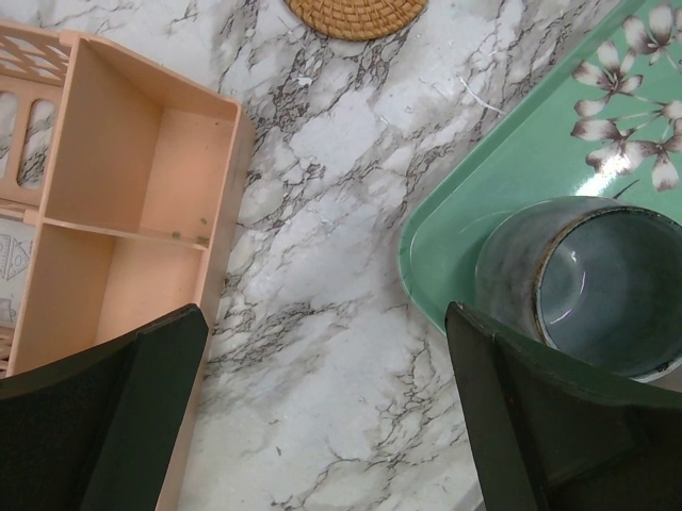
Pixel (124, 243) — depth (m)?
0.245 metres

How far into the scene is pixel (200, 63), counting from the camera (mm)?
268 millimetres

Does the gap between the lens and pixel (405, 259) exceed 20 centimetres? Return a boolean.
true

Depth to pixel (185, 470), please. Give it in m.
0.273 metres

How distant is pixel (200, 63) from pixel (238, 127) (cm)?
7.6 centimetres

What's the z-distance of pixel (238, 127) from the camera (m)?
0.228 metres

